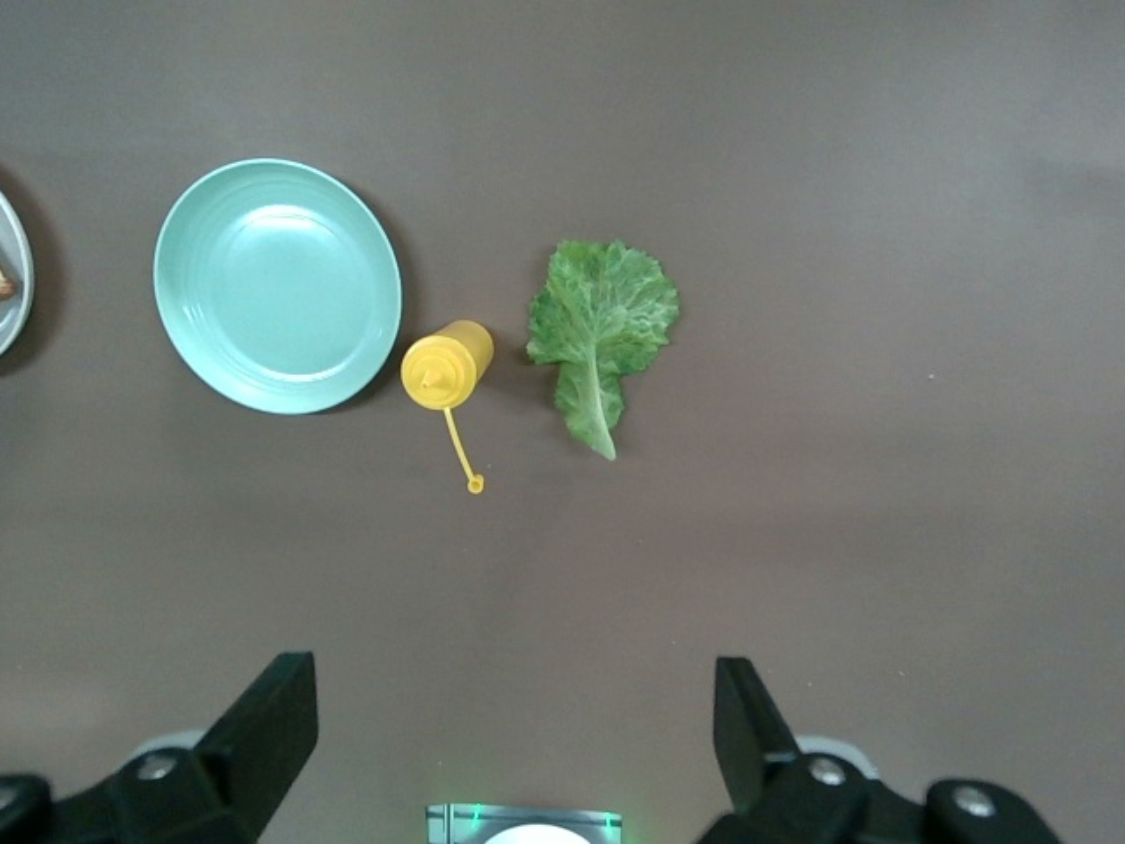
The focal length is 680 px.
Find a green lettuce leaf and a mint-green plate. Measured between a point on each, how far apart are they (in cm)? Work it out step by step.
Green lettuce leaf: pixel (607, 303), depth ≈ 54.3 cm
Mint-green plate: pixel (275, 268), depth ≈ 55.2 cm
Gap in the image plane ≈ 27.2 cm
Depth gap = 55.2 − 54.3 = 0.9 cm
Total distance = √(gap in the image plane² + depth gap²) = √(27.2² + 0.9²) = 27.2 cm
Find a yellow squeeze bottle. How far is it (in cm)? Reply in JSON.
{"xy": [447, 361], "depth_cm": 42.2}
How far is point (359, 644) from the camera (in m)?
0.64
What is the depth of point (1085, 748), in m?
0.65
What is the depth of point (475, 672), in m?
0.64
